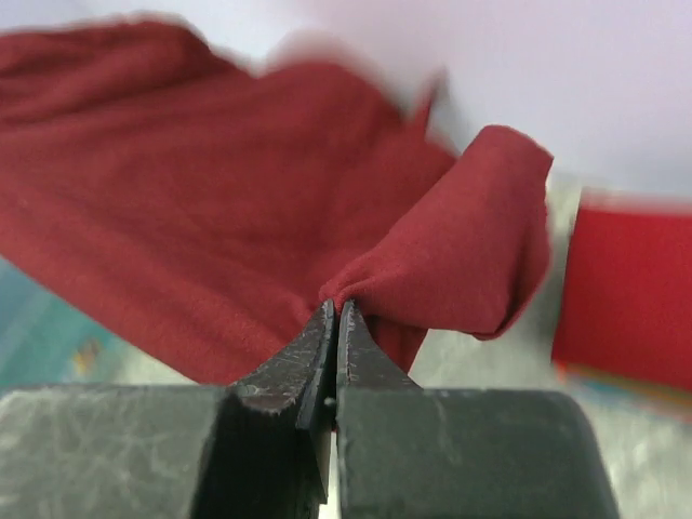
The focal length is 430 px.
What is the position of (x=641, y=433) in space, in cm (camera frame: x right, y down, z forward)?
(33.2, 20.3, 48.5)

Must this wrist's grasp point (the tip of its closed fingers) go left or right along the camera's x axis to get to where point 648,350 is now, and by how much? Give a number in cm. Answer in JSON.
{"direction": "right", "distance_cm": 31.1}

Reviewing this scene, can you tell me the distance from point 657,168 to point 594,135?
0.10m

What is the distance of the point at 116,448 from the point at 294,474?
0.04 meters

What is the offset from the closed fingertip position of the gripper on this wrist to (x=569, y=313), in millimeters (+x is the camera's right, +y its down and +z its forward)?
(249, 44, 330)

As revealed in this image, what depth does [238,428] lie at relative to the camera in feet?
0.12

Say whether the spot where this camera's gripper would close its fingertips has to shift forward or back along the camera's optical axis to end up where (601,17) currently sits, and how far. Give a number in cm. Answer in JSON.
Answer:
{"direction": "forward", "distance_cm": 27.2}

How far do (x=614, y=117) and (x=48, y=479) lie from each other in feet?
2.04

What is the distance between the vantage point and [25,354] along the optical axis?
2.269 feet

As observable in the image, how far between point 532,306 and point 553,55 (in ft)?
1.02

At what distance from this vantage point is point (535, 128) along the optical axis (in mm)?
578

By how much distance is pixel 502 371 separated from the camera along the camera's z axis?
21.43 inches

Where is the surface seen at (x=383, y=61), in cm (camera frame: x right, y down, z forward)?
(3.9, -27.2, 58.3)

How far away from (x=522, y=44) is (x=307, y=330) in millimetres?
496

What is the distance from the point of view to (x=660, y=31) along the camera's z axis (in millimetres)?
413

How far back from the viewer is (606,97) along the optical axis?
0.50 meters

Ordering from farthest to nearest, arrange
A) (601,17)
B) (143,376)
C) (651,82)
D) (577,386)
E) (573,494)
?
1. (143,376)
2. (577,386)
3. (651,82)
4. (601,17)
5. (573,494)

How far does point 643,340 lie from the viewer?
0.44m

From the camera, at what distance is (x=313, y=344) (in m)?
0.10

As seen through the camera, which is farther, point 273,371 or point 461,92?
point 461,92

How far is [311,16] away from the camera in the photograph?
1.849 feet

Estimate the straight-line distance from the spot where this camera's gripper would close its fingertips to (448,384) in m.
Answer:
0.45

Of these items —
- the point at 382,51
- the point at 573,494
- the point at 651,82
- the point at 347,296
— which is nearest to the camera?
the point at 573,494

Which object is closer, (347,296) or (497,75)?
(347,296)

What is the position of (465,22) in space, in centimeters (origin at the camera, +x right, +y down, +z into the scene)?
(12.7, -27.1, 48.3)

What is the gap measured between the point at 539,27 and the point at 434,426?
535mm

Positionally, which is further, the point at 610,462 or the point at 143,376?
the point at 143,376
